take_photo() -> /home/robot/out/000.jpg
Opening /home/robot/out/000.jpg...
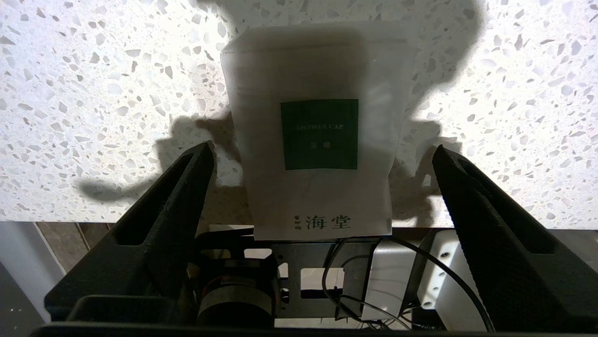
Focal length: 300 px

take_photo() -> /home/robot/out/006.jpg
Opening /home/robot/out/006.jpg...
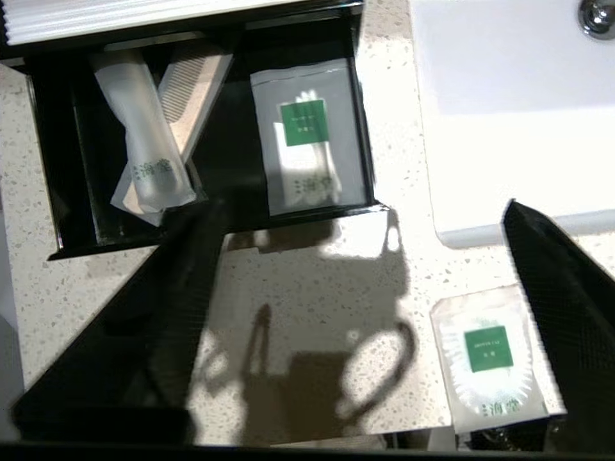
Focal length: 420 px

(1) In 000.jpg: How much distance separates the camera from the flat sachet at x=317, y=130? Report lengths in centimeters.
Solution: 11.8 centimeters.
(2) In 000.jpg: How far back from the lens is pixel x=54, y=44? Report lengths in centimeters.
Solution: 11.0 centimeters.
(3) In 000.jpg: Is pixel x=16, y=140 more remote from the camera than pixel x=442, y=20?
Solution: Yep.
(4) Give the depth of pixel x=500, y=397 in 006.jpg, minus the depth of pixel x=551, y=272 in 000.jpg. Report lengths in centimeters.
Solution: 21.3 centimeters.
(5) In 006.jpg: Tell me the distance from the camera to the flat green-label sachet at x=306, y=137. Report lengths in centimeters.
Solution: 28.3 centimeters.
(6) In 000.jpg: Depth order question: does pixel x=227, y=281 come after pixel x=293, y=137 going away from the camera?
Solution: Yep.
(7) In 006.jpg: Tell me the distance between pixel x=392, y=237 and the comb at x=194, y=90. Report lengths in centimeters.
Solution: 17.3 centimeters.
